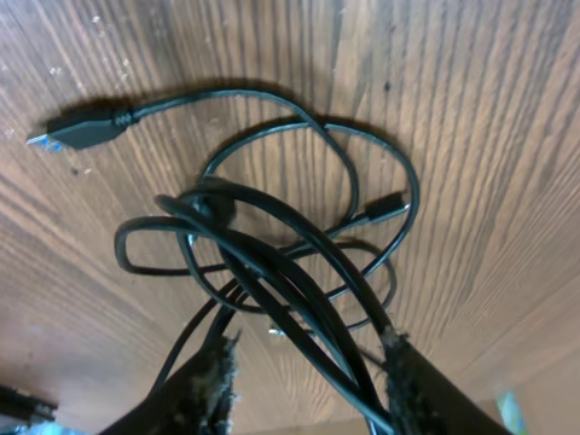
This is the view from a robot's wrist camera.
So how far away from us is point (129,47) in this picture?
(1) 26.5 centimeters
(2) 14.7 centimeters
2
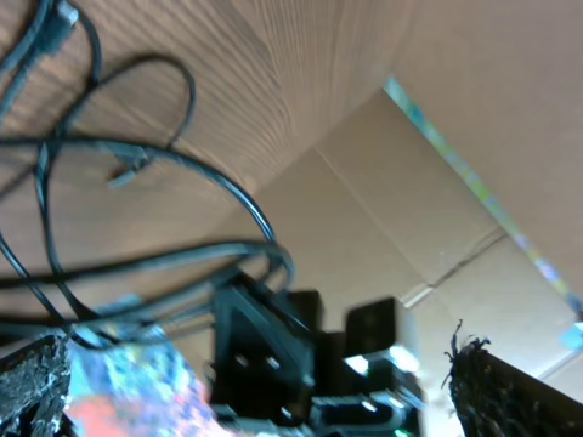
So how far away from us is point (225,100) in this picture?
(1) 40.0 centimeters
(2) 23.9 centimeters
1
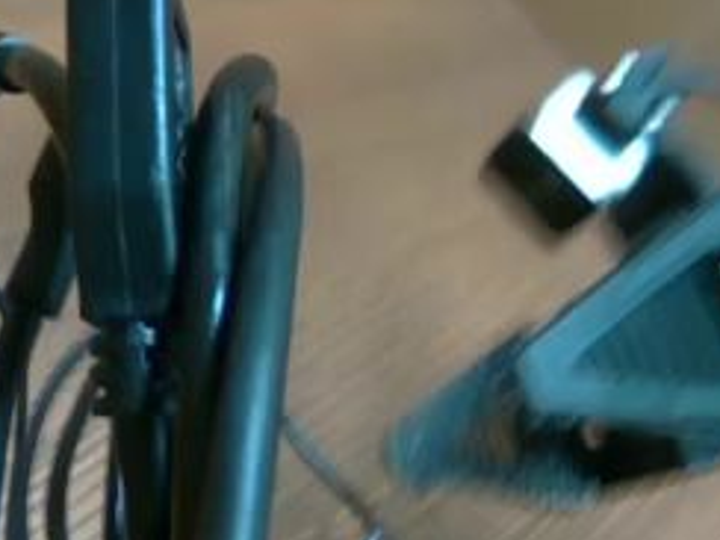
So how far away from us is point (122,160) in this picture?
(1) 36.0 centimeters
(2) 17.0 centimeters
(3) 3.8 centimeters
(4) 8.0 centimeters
4
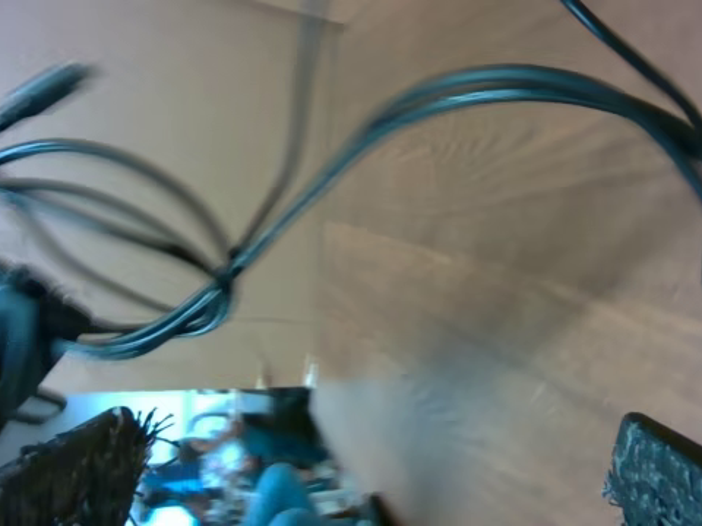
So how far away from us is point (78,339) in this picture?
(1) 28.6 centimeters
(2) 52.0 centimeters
1
